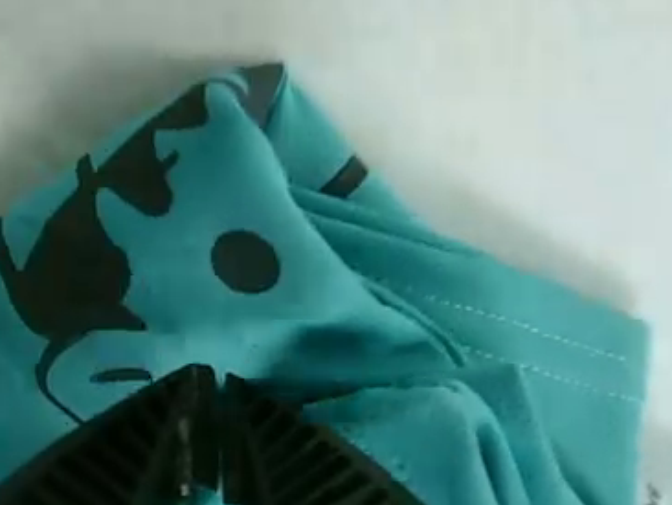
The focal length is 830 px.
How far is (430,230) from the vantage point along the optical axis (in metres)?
0.153

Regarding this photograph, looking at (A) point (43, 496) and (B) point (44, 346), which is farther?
(B) point (44, 346)

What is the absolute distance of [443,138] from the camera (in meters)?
0.160

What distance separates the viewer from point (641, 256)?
169 mm

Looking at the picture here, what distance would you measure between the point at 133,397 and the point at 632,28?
112 millimetres

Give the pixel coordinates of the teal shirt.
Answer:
[210, 256]

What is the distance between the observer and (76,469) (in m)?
0.101

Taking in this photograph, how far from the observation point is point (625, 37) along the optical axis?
0.160 metres

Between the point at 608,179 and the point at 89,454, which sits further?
the point at 608,179

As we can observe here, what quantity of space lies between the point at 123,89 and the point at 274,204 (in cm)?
4.4

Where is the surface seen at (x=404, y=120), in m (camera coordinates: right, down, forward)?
(0.013, -0.025, 0.158)

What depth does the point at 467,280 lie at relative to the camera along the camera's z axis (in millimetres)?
153

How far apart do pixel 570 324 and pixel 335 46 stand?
6.8 cm

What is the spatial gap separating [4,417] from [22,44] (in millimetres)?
67

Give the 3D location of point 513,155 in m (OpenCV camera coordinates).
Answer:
(0.034, -0.018, 0.162)

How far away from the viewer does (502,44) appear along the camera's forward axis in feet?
0.517

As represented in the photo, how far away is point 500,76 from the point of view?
0.159m
